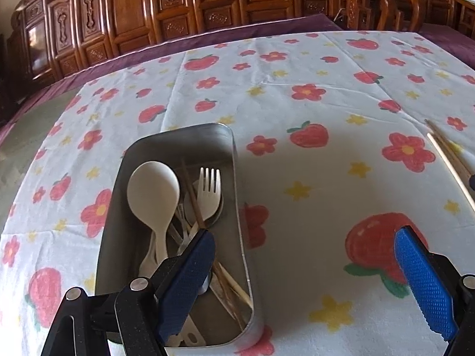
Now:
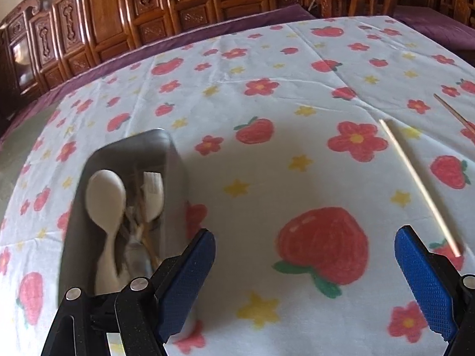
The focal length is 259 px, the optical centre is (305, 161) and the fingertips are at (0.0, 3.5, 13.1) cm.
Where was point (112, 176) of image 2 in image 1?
[163, 169]
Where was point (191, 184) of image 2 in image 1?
[247, 184]
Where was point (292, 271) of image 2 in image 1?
[363, 274]
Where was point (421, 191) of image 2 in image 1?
[469, 201]
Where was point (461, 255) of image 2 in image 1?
out of view
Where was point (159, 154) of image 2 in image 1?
[214, 150]
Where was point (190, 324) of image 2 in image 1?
[257, 331]
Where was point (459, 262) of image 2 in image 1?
out of view
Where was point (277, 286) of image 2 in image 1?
[350, 289]
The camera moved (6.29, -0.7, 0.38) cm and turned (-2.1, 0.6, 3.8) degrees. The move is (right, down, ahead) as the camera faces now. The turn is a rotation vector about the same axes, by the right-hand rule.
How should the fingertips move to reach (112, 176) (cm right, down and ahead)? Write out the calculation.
In image 1: (163, 169)
Lens distortion: too large to triangulate
Depth ≈ 21.3 cm
Right of the camera ≈ -20.0 cm
Down from the camera ≈ 1.6 cm
Offset = (right, down, depth) − fingertips = (-20.0, 1.6, 21.3) − (0.0, 3.5, 13.1) = (-20.0, -1.9, 8.2) cm
Between the fingers? no
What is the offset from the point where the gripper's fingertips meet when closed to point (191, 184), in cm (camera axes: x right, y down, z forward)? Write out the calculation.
In image 1: (247, 184)
Lens distortion: too large to triangulate
Depth ≈ 26.5 cm
Right of the camera ≈ -12.6 cm
Down from the camera ≈ 2.5 cm
Offset = (right, down, depth) − fingertips = (-12.6, 2.5, 26.5) − (0.0, 3.5, 13.1) = (-12.6, -1.0, 13.4) cm
Between the fingers? no
